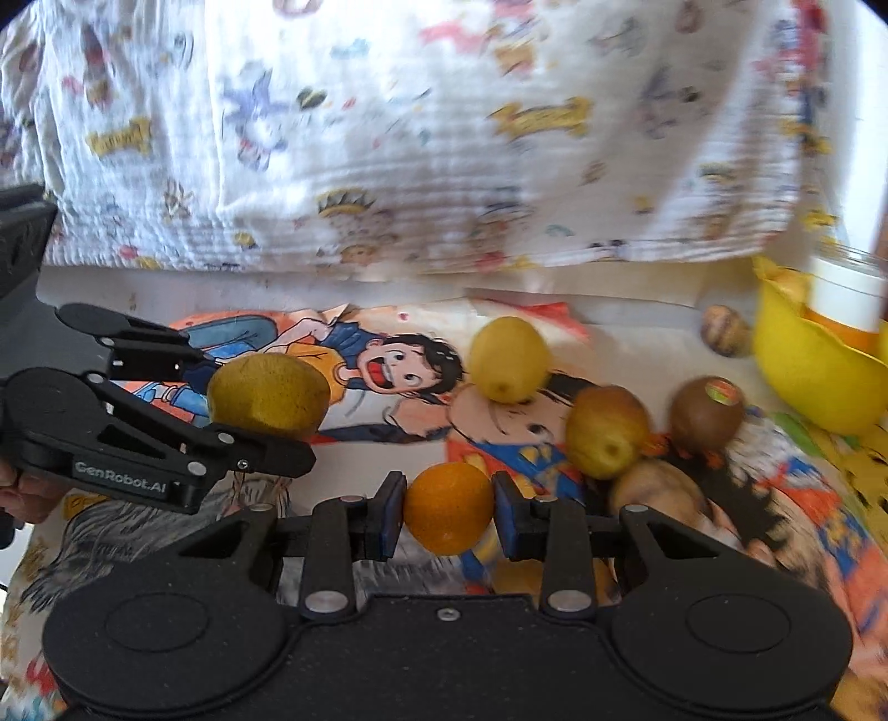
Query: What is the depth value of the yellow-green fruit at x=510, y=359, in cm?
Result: The depth is 25.4 centimeters.
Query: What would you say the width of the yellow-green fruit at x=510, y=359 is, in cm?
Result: Around 5.2 centimeters across.
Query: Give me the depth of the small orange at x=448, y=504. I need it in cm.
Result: Close to 12.7 centimeters.
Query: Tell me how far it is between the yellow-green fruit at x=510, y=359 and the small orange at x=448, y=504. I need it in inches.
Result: Best guess: 5.6 inches.
